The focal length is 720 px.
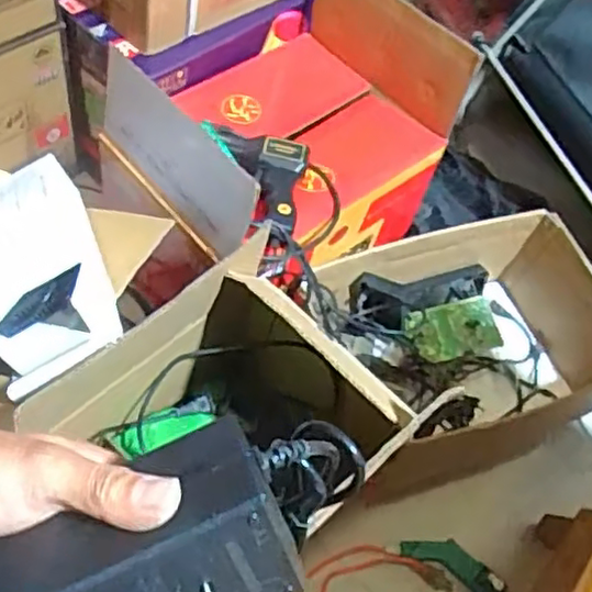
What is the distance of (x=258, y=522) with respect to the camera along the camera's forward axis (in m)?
0.306

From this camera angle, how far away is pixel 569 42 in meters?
1.067

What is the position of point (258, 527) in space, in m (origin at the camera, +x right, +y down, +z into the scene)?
(-0.017, 0.096, 0.307)

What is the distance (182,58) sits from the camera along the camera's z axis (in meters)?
0.949

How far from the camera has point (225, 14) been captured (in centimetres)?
96.5

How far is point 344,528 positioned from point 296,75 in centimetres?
61.9

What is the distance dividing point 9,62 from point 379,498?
772 mm

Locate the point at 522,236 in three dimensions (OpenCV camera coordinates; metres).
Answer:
(0.321, -0.091, 1.079)

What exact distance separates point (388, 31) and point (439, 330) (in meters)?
0.427

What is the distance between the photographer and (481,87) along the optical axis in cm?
126.1

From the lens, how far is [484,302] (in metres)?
1.105

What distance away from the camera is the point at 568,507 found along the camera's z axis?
1.028 metres

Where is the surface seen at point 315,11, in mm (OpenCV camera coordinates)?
(25, -414, 1020)

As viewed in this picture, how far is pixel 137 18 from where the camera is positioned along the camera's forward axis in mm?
897

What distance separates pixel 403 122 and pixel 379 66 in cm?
9.0

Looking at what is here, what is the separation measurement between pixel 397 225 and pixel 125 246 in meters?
0.460

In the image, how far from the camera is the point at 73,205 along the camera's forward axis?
0.775 metres

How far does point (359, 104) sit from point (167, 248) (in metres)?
0.366
